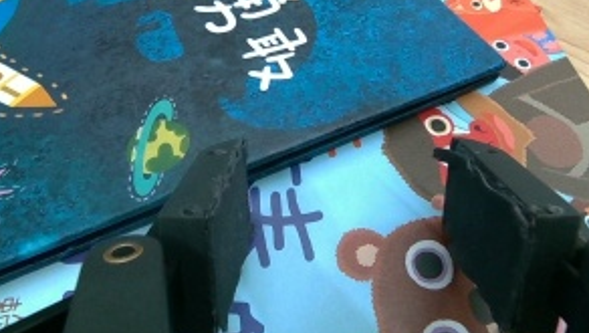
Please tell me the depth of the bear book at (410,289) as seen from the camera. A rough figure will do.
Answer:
roughly 10 cm
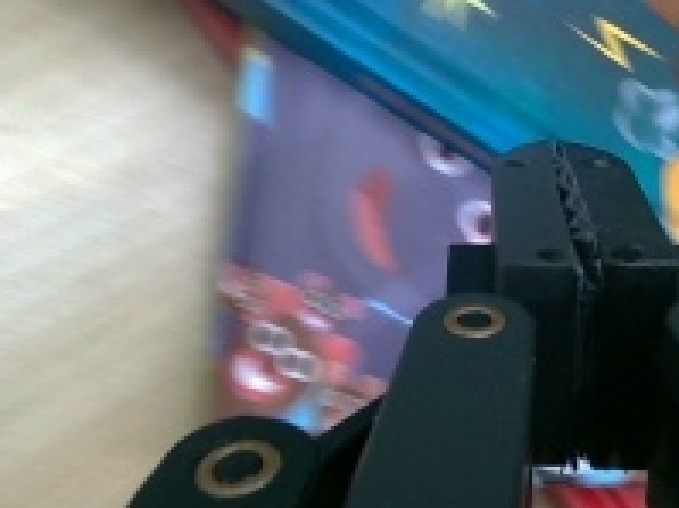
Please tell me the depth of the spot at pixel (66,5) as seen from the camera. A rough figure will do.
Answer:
roughly 15 cm
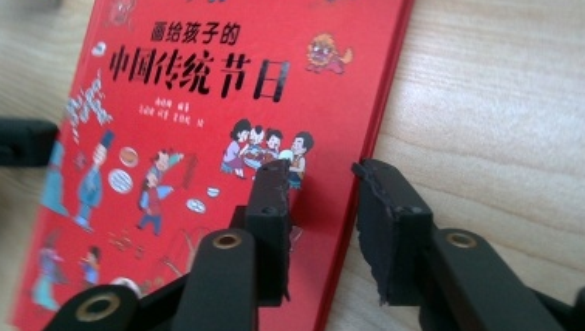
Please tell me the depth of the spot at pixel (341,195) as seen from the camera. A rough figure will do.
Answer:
roughly 10 cm
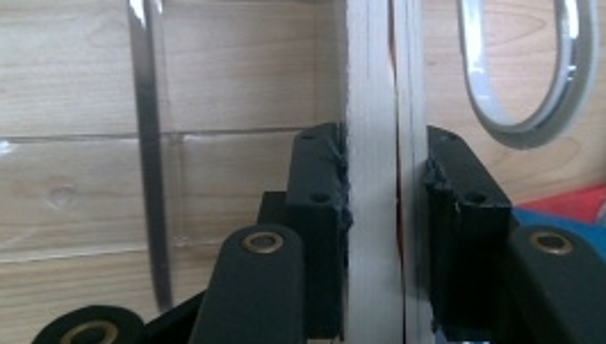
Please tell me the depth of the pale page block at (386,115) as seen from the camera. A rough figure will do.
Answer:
roughly 10 cm
